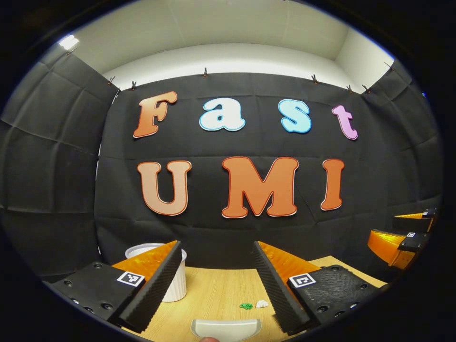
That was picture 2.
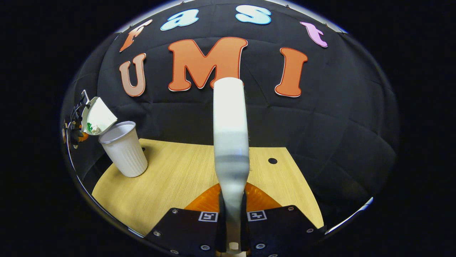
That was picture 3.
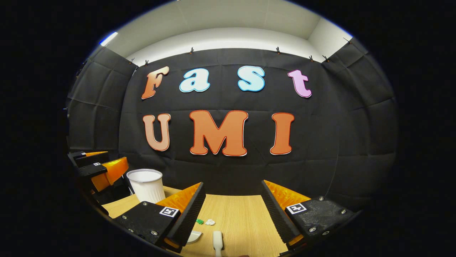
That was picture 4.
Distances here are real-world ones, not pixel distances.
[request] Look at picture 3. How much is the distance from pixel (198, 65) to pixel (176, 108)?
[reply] 268 millimeters.
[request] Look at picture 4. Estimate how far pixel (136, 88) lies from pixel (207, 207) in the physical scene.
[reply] 1251 millimeters.
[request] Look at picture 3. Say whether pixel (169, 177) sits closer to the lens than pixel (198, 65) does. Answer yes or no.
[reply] Yes.
